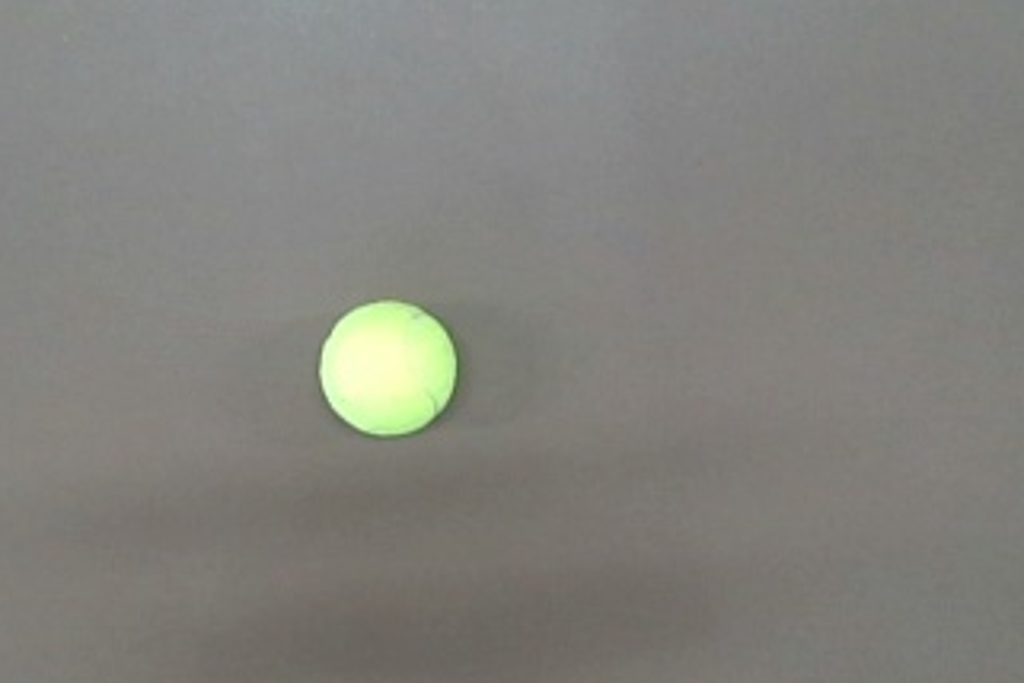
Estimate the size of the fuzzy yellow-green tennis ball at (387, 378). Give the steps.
Actual span ≈ 6.5 cm
Opposite edges: (387, 301), (387, 435)
Apparent span = 435 − 301 = 134 px
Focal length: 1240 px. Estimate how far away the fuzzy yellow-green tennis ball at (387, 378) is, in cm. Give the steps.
Depth = focal length × actual span ÷ apparent span = 1240 × 6.5 ÷ 134 = 60.1 cm
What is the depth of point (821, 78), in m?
0.600
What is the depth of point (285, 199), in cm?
61.2
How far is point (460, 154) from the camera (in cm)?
60.8
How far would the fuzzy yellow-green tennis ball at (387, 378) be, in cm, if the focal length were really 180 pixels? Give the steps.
Depth = focal length × actual span ÷ apparent span = 180 × 6.5 ÷ 134 = 8.7 cm
